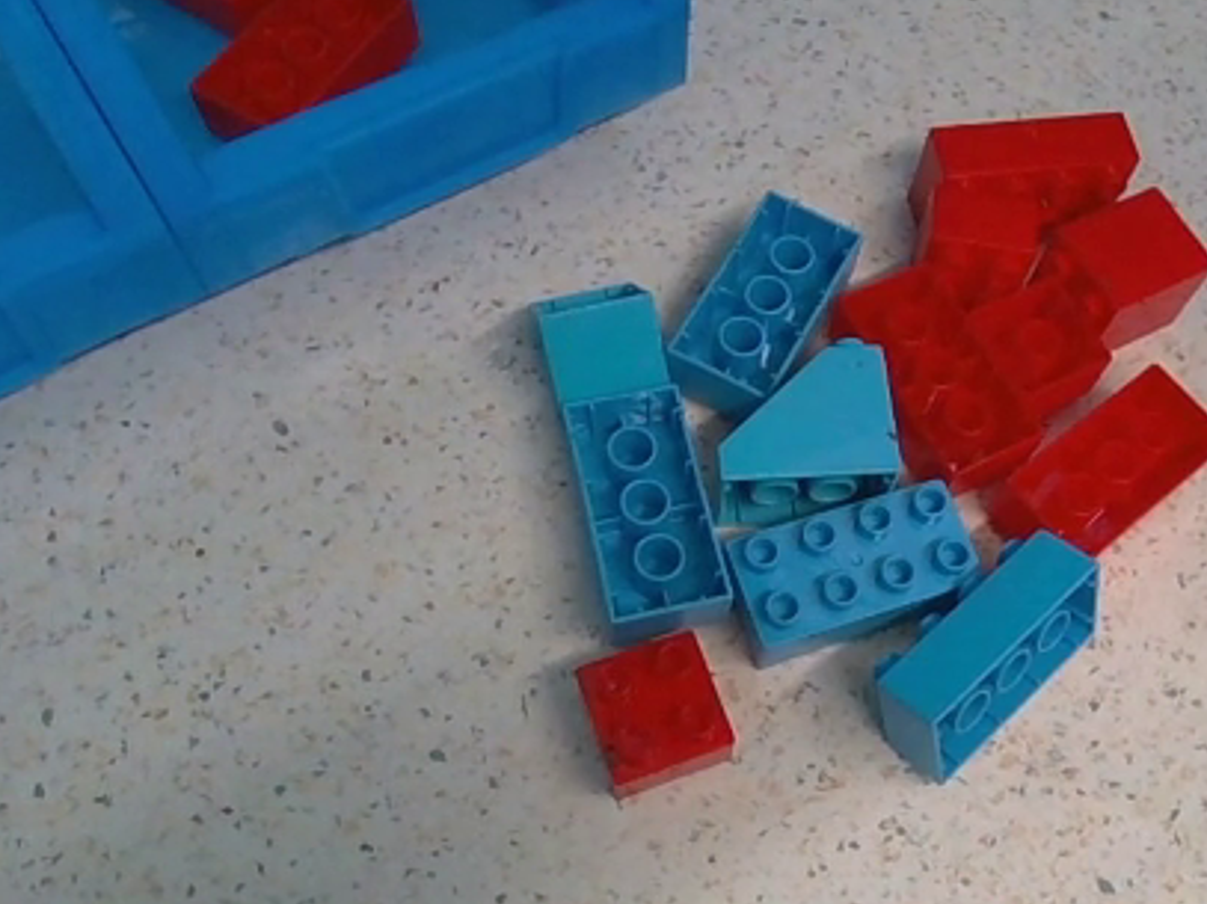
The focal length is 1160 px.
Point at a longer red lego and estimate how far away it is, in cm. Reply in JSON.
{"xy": [1146, 440], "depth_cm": 32.5}
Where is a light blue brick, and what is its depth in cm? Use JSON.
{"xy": [980, 659], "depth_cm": 28.3}
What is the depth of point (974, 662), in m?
0.283
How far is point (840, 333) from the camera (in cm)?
33.4
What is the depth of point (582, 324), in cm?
31.2
